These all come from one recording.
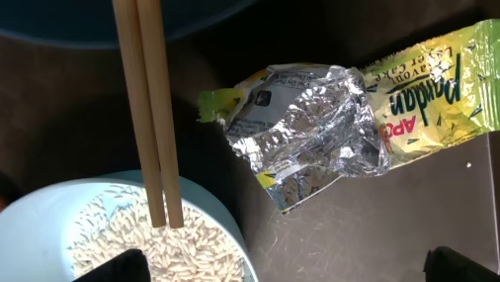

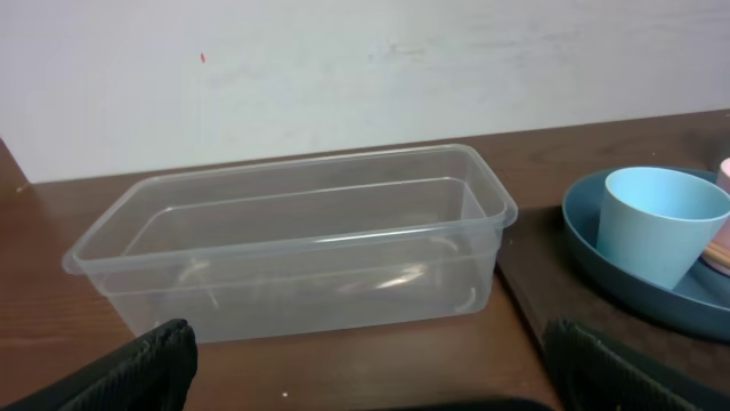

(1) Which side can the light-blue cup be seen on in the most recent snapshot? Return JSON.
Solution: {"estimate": "right"}
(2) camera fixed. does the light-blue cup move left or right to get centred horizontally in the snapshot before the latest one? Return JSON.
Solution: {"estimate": "right"}
